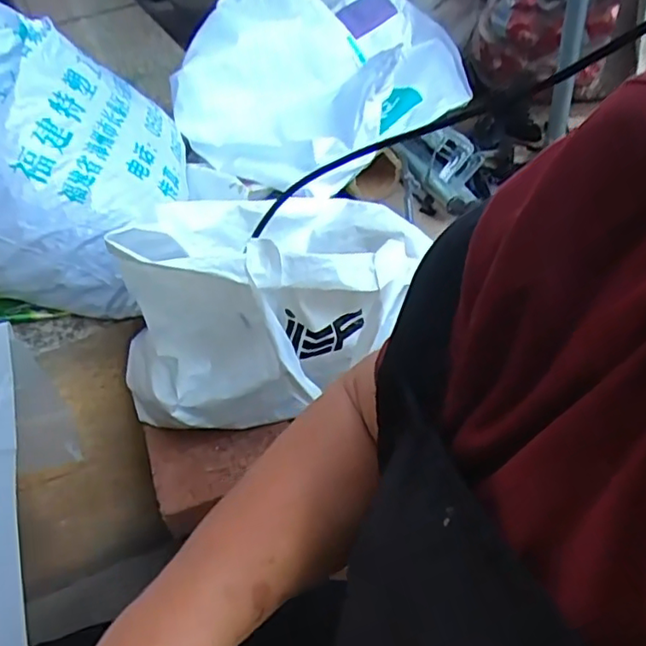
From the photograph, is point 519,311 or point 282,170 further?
point 282,170

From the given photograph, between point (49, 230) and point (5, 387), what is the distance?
169 millimetres

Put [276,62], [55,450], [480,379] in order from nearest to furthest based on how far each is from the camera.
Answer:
1. [480,379]
2. [55,450]
3. [276,62]

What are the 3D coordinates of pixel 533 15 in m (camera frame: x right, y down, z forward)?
(0.321, -0.468, 0.943)

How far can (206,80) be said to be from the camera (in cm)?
85.0

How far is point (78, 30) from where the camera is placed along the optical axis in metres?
2.08

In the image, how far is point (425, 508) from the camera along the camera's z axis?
241 millimetres

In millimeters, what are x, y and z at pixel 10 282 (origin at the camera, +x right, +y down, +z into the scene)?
(-328, -43, 651)

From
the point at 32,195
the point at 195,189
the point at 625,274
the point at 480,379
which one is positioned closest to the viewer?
the point at 625,274

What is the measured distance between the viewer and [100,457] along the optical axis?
79.3 cm

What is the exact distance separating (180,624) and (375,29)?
0.85 metres

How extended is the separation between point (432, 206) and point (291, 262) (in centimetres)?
46.1

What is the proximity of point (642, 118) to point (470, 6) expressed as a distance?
3.520ft

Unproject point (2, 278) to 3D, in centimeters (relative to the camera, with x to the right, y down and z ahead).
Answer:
(-33.4, -4.6, 64.7)

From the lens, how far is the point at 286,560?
0.32 meters

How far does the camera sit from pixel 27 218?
23.85 inches

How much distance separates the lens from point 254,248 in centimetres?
47.5

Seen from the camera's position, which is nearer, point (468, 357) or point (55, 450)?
point (468, 357)

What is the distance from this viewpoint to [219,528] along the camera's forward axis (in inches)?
12.47

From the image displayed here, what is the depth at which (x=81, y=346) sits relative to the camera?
0.69 meters

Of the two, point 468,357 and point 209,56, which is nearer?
point 468,357

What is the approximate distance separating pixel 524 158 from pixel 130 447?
0.72 meters

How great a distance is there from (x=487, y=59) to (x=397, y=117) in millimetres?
350
